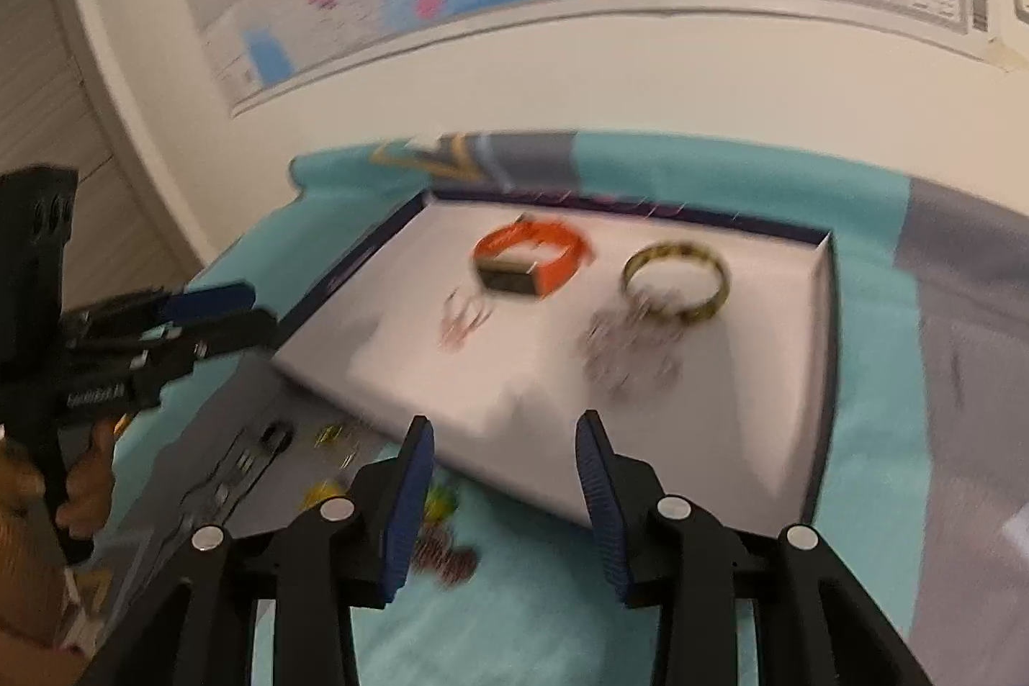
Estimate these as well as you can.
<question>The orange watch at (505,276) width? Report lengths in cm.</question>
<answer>7.1 centimetres or so.</answer>
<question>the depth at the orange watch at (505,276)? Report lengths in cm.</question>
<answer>The depth is 25.3 centimetres.</answer>
